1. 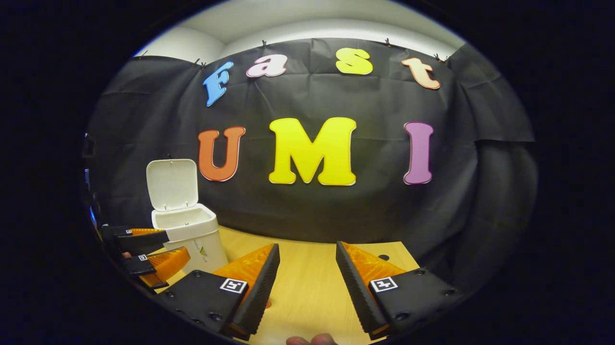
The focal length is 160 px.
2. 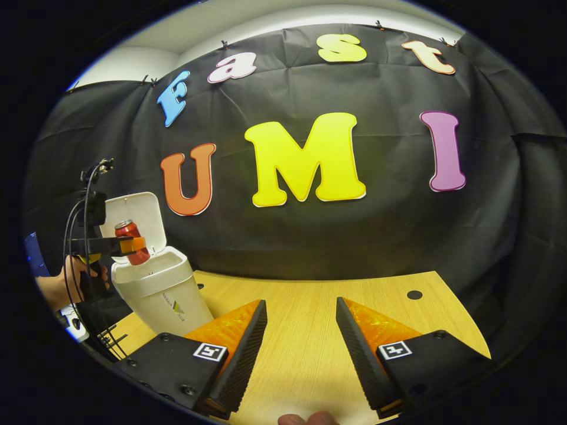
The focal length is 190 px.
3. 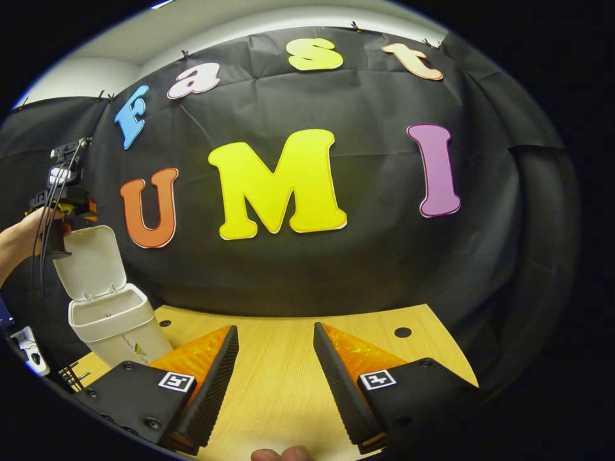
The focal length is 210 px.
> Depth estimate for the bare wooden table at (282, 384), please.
The depth is 0.348 m.
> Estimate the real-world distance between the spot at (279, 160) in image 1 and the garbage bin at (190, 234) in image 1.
Just about 0.466 m.
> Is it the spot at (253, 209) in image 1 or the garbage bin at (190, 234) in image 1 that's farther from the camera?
The spot at (253, 209) in image 1 is farther.
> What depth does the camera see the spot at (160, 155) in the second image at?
Somewhere near 0.705 m.
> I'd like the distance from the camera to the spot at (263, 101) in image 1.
About 0.617 m from the camera.
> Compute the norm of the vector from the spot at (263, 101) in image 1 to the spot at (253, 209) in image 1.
Close to 0.581 m.
